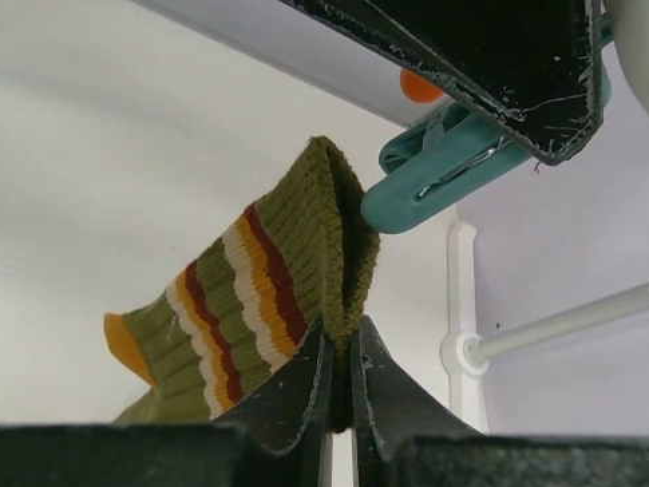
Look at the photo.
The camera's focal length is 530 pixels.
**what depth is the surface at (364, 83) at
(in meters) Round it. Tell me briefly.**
The surface at (364, 83) is at a depth of 0.74 meters.

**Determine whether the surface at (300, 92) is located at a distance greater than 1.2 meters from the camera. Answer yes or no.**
no

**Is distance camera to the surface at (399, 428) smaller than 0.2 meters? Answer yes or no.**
yes

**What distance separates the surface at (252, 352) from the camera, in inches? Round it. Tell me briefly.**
The surface at (252, 352) has a depth from the camera of 7 inches.

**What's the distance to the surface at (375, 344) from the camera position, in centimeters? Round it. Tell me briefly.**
Along the camera's viewing axis, the surface at (375, 344) is 12 centimeters out.

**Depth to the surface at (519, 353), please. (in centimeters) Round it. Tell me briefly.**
The depth of the surface at (519, 353) is 60 centimeters.

